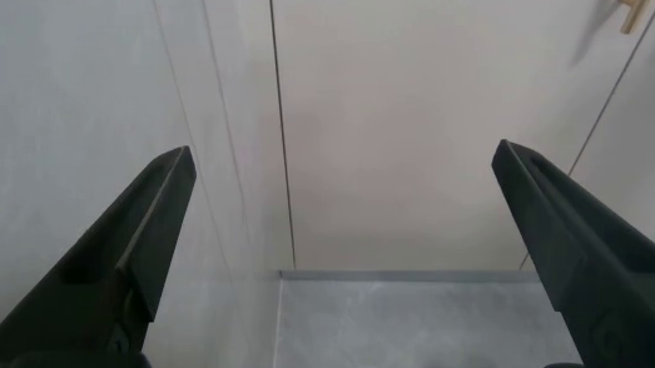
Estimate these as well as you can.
Measured in 3D, the distance from point (417, 79) to point (516, 291) is 56.1 cm.
Point (426, 207) and point (432, 298) differ in depth, and the closer of them is point (426, 207).
In the real scene, point (426, 207) and point (601, 155) are separated by 25.3 cm, point to point.
Point (328, 31) sits 44.5 cm from the camera.
